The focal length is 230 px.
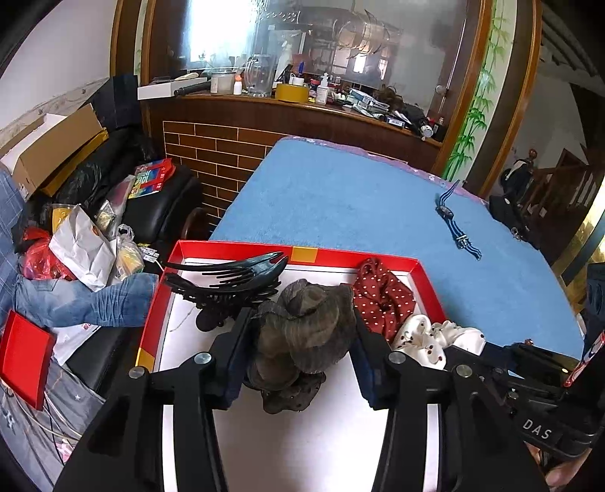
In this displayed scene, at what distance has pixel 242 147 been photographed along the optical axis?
0.746 m

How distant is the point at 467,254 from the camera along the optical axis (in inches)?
13.40

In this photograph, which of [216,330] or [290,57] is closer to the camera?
[216,330]

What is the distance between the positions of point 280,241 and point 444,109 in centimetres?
83.1

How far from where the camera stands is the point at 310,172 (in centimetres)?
42.8

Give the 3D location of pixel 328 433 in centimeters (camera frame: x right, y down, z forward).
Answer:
(2.0, 13.2, 13.2)

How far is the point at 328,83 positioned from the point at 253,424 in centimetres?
85.1

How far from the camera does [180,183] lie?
750 mm

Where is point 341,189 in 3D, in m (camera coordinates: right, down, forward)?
(0.074, -0.115, 0.401)

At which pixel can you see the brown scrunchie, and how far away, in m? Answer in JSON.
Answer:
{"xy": [303, 329], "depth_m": 0.092}

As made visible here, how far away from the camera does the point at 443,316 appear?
198mm

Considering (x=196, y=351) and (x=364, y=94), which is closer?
(x=196, y=351)

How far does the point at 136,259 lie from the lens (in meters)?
0.584

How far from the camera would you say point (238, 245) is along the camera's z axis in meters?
0.210

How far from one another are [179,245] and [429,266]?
12.43 inches

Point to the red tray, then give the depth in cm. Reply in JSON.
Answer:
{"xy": [425, 280], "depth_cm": 23.2}

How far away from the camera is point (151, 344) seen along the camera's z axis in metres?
0.139

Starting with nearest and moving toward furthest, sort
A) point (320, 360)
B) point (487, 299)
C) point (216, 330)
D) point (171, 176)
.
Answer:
point (320, 360) < point (216, 330) < point (487, 299) < point (171, 176)

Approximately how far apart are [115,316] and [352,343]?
0.641 metres
